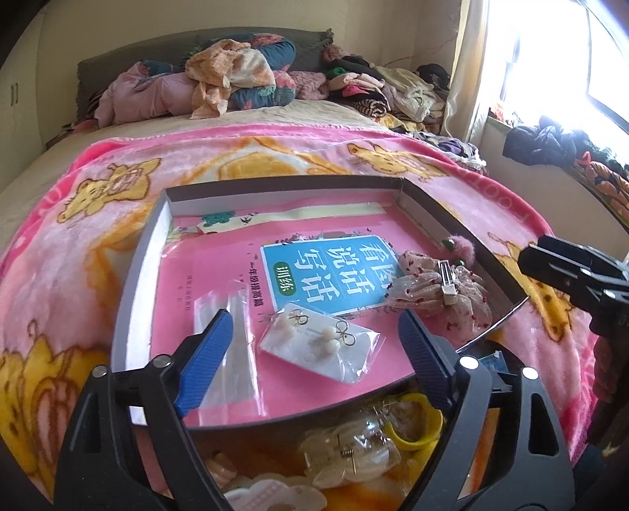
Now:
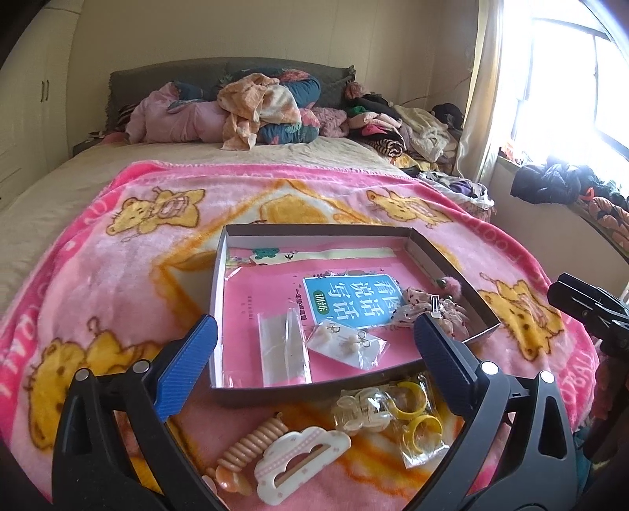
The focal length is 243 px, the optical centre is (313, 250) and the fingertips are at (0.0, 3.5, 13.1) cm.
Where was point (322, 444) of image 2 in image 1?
[282, 504]
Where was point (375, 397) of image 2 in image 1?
[365, 432]
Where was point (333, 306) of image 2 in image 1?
[302, 283]
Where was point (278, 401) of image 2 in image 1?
[216, 435]
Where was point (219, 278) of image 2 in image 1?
[148, 255]
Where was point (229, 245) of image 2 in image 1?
[173, 213]
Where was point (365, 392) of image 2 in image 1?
[347, 428]
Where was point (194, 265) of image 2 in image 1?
[132, 243]
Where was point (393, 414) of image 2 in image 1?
[393, 445]
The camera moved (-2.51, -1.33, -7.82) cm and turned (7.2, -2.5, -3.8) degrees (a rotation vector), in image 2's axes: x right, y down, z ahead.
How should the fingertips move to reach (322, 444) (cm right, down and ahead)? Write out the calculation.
Same point in image 1: (282, 504)
Lens distortion: too large to triangulate
Depth by eye ≈ 12.5 cm
Right of the camera ≈ 0.6 cm
Down from the camera ≈ 13.2 cm
From the fingertips = (right, down, depth) − fingertips = (0.6, 13.2, 12.5) − (0.0, 3.5, 13.1) = (0.6, 9.7, -0.6) cm
Between the fingers? no
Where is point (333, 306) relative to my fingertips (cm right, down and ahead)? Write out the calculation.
Same point in image 1: (302, 283)
Lens distortion: small
With the camera's turn undone = (302, 283) rotated by (-7.2, 2.5, 3.8) degrees = (309, 314)
Disparity in x = 309 − 333 = -24 px
Pixels from centre = 309 − 313 = -4 px
Depth = (focal length × move right − pixels from centre × move ahead) ÷ disparity = (243 × (-2.51) − (-4) × (-7.82)) ÷ (-24) = (-609.93 − 31.28) ÷ (-24) = -641.21 ÷ (-24) = 26.7 cm
Right of the camera = (x − centre x) × depth ÷ focal length = (333 − 313) × 26.7 ÷ 243 = 2.2 cm
Down from the camera = (y − centre y) × depth ÷ focal length = (306 − 250) × 26.7 ÷ 243 = 6.2 cm
From the fingertips = (right, down, depth) − fingertips = (2.2, 6.2, 26.7) − (0.0, 3.5, 13.1) = (2.2, 2.7, 13.6) cm
Between the fingers? no
